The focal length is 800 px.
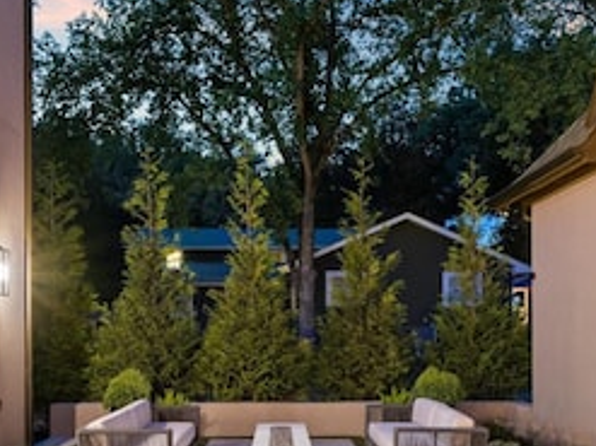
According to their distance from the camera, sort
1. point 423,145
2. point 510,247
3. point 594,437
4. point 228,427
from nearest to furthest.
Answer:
point 594,437 < point 228,427 < point 510,247 < point 423,145

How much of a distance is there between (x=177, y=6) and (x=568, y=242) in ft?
41.2

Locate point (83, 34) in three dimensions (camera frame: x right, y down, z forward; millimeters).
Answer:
(-5209, -4458, 20072)

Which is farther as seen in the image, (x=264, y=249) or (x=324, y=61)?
(x=324, y=61)

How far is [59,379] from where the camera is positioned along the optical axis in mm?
12306

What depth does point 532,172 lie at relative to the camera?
10715mm

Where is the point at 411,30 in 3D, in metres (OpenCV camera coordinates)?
(2.58, -4.32, 19.19)

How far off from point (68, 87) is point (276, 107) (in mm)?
5067

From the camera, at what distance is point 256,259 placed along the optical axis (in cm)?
1234

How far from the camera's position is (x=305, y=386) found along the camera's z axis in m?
12.3

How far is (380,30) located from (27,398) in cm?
1322

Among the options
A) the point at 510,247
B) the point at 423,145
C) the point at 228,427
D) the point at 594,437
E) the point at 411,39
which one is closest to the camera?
the point at 594,437

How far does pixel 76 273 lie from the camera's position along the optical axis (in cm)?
1320

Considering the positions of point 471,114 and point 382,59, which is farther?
point 471,114

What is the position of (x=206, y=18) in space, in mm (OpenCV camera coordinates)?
(-2210, -4800, 19941)

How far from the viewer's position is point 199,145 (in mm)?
20581

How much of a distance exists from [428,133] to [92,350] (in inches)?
782

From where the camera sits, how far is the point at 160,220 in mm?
12618

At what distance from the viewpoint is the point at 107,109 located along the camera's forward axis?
2004 centimetres

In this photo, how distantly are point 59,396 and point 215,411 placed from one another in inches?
104

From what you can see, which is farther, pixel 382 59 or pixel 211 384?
pixel 382 59

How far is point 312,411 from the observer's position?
38.4 feet

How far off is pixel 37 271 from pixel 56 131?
24.6 ft
